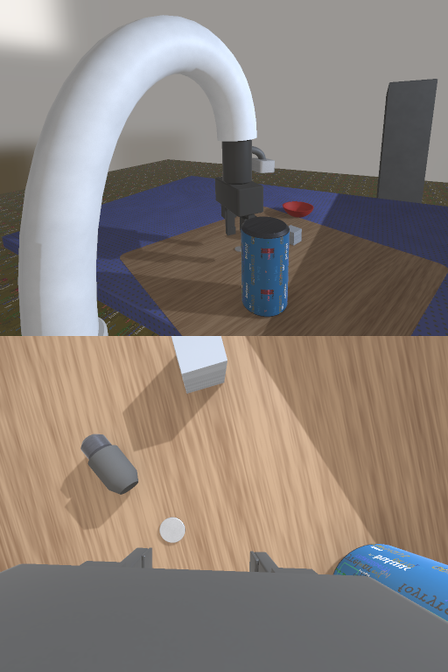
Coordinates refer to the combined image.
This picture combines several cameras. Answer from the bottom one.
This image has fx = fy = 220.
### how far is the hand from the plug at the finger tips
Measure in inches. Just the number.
3

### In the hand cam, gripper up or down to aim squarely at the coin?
up

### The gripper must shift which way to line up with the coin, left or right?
left

